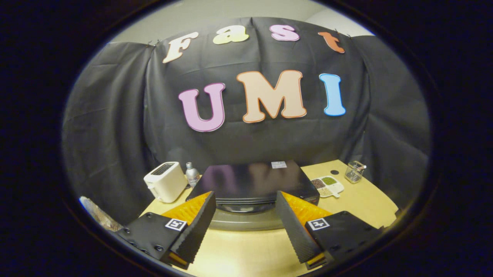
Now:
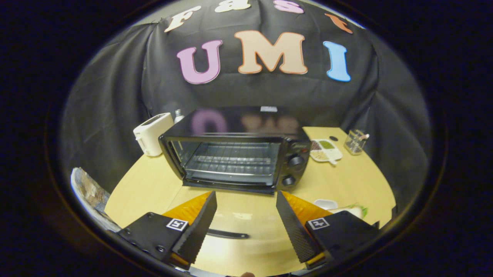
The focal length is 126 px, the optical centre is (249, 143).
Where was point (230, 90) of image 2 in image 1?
[235, 138]
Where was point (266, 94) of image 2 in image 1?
[270, 141]
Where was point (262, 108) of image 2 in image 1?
[272, 165]
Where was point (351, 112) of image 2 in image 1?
[348, 143]
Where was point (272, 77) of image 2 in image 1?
[274, 123]
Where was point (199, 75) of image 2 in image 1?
[204, 123]
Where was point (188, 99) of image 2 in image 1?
[194, 146]
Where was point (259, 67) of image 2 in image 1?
[263, 115]
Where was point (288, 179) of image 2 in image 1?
hidden
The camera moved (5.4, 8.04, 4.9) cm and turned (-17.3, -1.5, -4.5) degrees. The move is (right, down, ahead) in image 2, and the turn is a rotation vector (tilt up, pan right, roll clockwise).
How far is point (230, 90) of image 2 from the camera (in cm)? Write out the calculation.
Same point in image 1: (235, 138)
Lens distortion: too large to triangulate
Depth ≈ 60.5 cm
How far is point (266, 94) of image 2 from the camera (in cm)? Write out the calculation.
Same point in image 1: (270, 141)
Lens distortion: too large to triangulate
Depth ≈ 60.2 cm
